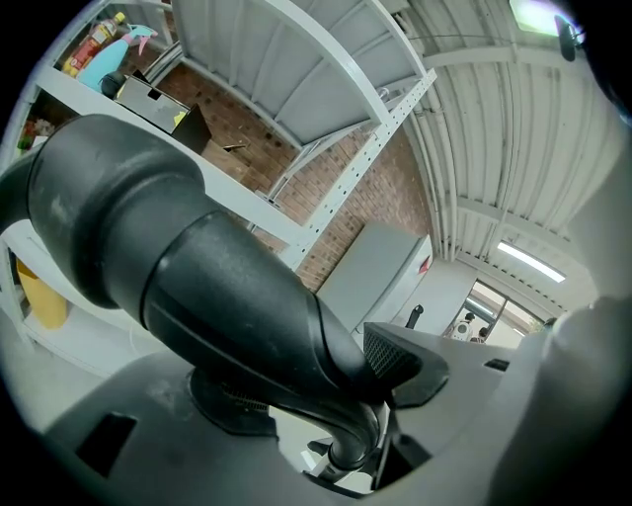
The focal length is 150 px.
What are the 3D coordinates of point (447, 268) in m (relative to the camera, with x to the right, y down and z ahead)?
(3.138, 0.385, 2.959)

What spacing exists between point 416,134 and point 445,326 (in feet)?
12.034

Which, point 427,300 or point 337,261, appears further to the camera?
point 427,300

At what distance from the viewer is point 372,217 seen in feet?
4.813

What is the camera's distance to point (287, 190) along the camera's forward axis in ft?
3.107

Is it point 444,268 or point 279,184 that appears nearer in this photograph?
point 279,184

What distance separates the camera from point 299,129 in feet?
2.148

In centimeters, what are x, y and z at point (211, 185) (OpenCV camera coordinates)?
(-19.6, -12.3, 22.6)

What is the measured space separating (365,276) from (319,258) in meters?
0.437

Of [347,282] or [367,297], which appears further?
[347,282]

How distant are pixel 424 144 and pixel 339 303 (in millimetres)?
1810

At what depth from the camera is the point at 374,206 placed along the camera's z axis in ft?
4.639

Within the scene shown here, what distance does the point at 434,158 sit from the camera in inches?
47.85

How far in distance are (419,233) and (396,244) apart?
159.8cm

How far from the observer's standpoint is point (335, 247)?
4.521ft

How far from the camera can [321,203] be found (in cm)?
34.8

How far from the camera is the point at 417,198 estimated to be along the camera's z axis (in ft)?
5.830

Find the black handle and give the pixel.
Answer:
[198, 288]
